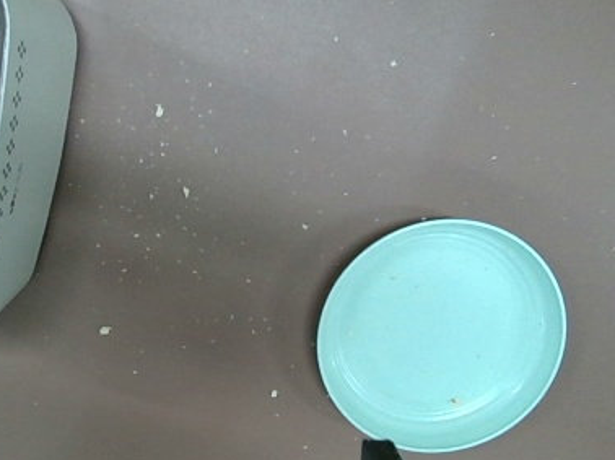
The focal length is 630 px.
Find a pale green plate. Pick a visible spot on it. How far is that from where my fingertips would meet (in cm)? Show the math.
Where the fingertips would meet: at (177, 453), depth ≈ 16.4 cm
Pale green plate: at (441, 338), depth ≈ 51.7 cm
Forward = object depth − fingertip depth = 51.7 − 16.4 = 35.3 cm
Right of the fingertips ≈ 19.5 cm
Down from the fingertips ≈ 4.0 cm
Straight-line distance = √(forward² + right² + down²) = √(35.3² + 19.5² + 4.0²) = 40.5 cm
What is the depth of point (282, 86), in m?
0.48
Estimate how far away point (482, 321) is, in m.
0.51
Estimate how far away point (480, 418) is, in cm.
52.7
